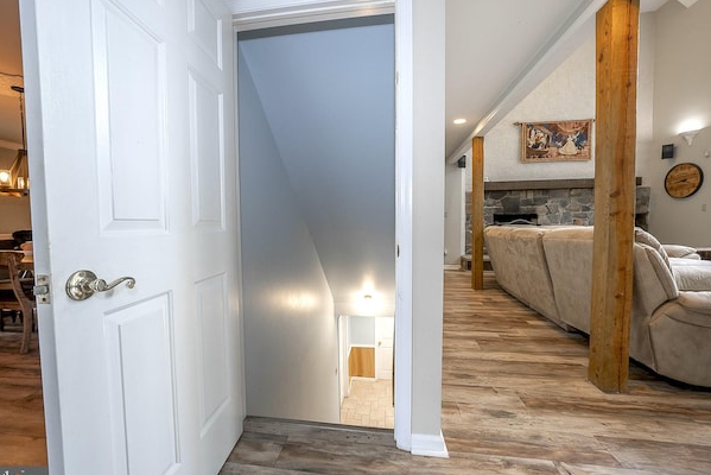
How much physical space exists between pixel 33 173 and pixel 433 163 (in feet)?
4.06

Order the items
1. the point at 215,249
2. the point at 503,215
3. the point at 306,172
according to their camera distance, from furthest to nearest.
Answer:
1. the point at 503,215
2. the point at 306,172
3. the point at 215,249

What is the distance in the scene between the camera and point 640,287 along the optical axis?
1.90 meters

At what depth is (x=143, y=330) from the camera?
34.2 inches

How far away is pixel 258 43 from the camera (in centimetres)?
177

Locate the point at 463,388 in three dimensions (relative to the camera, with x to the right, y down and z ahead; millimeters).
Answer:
(671, 946, 1897)

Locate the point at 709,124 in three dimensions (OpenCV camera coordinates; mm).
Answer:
(6003, -1928, 5321)

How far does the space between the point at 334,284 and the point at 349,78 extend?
9.22ft

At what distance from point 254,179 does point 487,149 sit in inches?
234

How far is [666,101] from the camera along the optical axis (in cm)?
621

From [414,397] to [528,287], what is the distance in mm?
2565

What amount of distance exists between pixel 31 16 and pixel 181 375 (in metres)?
1.03

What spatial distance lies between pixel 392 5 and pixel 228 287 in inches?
57.0

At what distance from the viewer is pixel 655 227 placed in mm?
6311

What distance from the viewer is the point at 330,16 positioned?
1385 mm

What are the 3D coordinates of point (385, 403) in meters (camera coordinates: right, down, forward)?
(0.54, 3.09, 5.62)

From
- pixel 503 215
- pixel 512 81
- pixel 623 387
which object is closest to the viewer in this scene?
pixel 623 387

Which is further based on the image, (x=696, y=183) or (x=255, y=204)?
(x=696, y=183)

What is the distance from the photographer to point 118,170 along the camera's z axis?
783 millimetres

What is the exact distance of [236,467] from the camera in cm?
129

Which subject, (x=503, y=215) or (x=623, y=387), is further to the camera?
(x=503, y=215)

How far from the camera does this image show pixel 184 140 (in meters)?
1.05

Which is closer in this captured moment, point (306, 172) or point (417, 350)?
point (417, 350)
